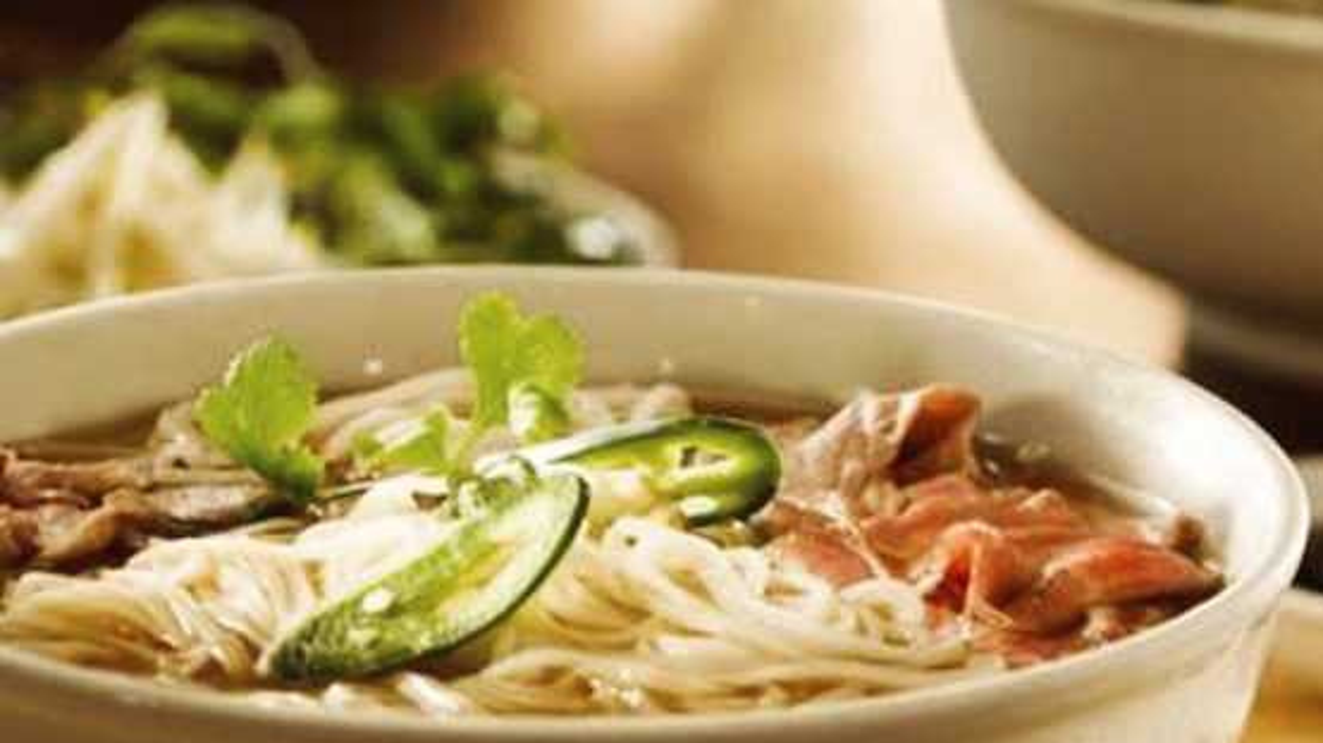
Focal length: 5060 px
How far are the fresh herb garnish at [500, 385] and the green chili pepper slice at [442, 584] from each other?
6.1 cm
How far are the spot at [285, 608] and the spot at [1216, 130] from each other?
37.9 cm
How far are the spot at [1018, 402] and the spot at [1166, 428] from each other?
3.0 cm
